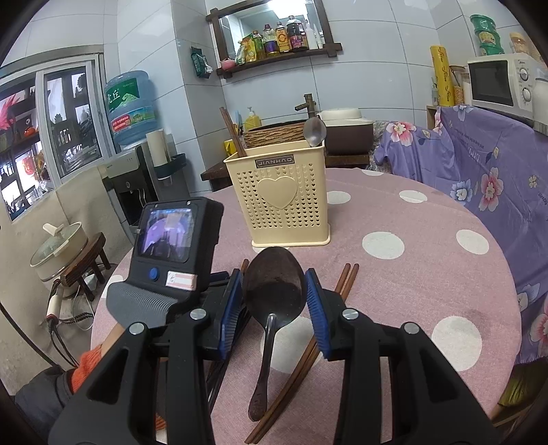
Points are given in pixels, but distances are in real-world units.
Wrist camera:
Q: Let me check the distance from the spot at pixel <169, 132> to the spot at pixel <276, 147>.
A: ~949 mm
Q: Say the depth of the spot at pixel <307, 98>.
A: ~1016 mm
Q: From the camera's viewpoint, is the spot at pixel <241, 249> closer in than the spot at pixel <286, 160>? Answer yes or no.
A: No
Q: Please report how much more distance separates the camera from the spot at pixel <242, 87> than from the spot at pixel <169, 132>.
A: ~152 mm
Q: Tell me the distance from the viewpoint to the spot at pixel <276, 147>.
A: ~324 mm
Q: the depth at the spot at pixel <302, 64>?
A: ~981 mm
